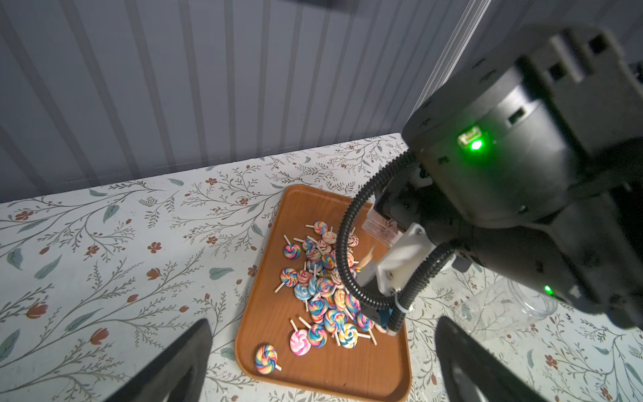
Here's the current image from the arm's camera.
### The gripper tips — how far from the brown tray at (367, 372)? Use m. A rough figure will do.
0.25 m

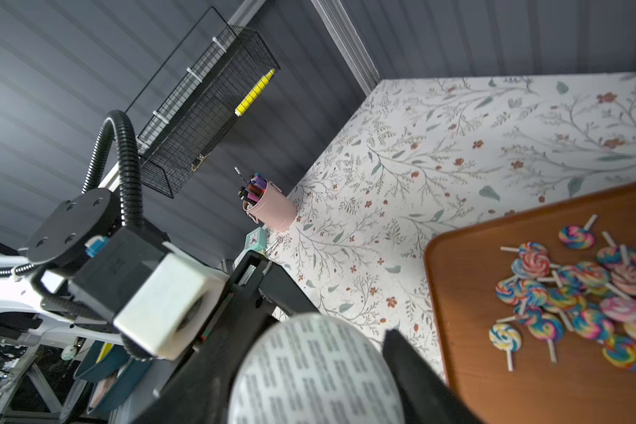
### The gripper tips — how far from the brown tray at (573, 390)? Use m. A rough figure will do.
0.29 m

